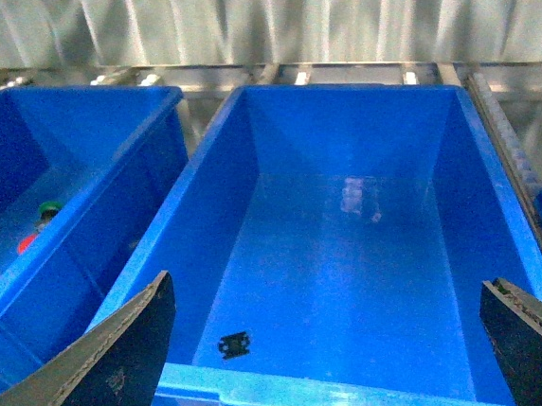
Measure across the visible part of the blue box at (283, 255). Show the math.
Actual span ~ 36.0 cm
Edges: (132, 255), (541, 257)
Apparent span = sqrt((541 - 132)**2 + (257 - 255)**2) = 409 px
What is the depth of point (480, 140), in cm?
48.7
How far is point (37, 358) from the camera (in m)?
0.360
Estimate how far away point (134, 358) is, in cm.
8.0
